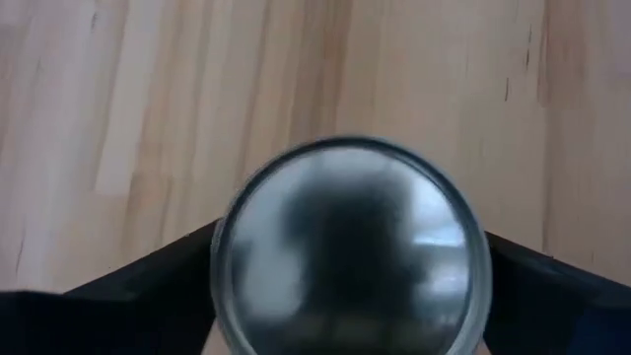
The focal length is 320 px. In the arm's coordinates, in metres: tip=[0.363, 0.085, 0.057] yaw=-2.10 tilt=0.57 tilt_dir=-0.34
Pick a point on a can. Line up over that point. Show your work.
Can: at (351, 246)
Where the gripper would land: (347, 236)
Offset right in the image ≈ 0.002 m
Offset up in the image ≈ -0.003 m
Image right, in the arm's axes = (cos(yaw), sin(yaw)) = (cos(-2.10), sin(-2.10)) = (-0.505, -0.863)
Image up, in the arm's axes = (-sin(yaw), cos(yaw)) = (0.863, -0.505)
Move = offset right × image right + offset up × image up = 0.002 × (-0.505, -0.863) + (-0.003) × (0.863, -0.505) = (-0.004, 0.000) m
New position = tip + move = (0.363, 0.085) + (-0.004, 0.000) = (0.359, 0.085) m
Length of the move = √((-0.004)² + 0.000²) = 0.004 m
Lined up before moving (within 0.02 m)? 0.004 < 0.02, so yes
